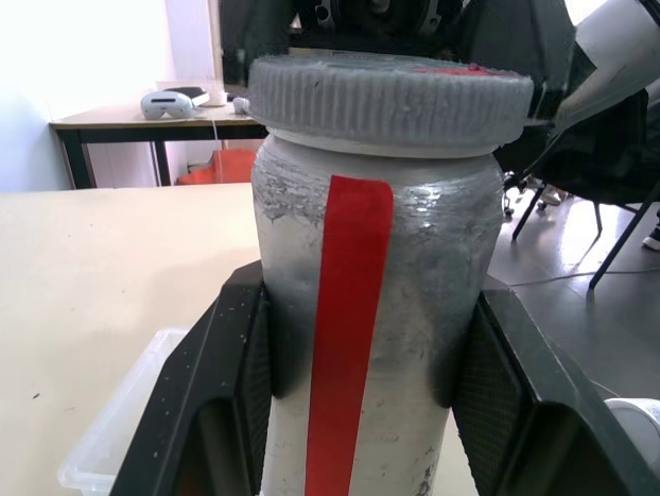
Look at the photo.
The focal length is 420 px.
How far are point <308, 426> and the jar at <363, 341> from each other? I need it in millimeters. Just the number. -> 24
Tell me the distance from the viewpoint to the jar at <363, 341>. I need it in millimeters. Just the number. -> 69
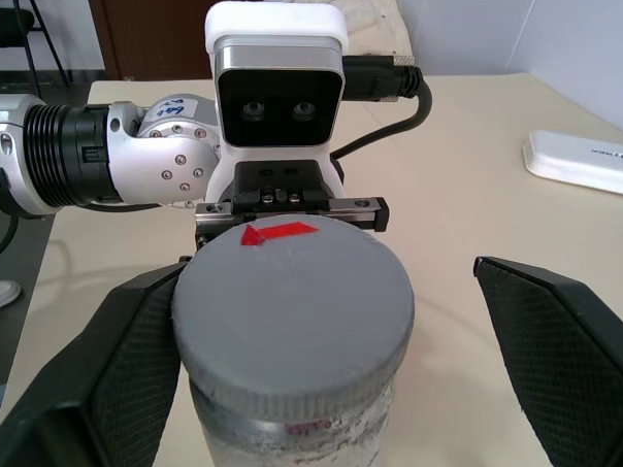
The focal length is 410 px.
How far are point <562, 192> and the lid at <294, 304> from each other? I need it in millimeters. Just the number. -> 517
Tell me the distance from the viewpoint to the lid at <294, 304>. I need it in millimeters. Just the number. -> 72
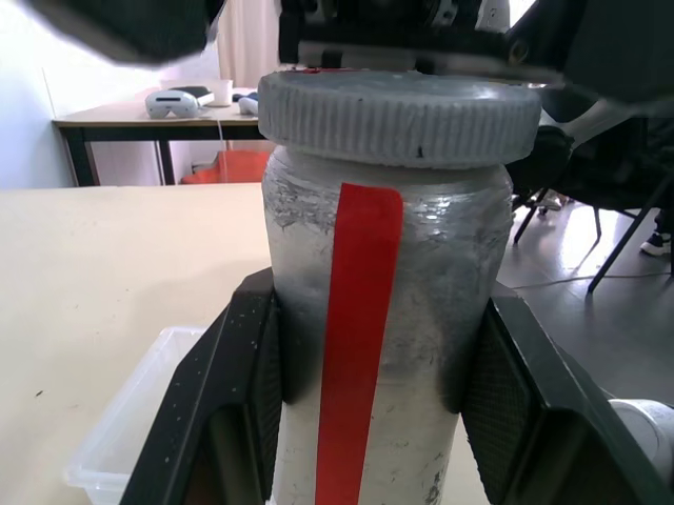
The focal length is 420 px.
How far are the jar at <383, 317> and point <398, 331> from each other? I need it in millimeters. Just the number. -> 4
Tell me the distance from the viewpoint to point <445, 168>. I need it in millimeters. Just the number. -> 60
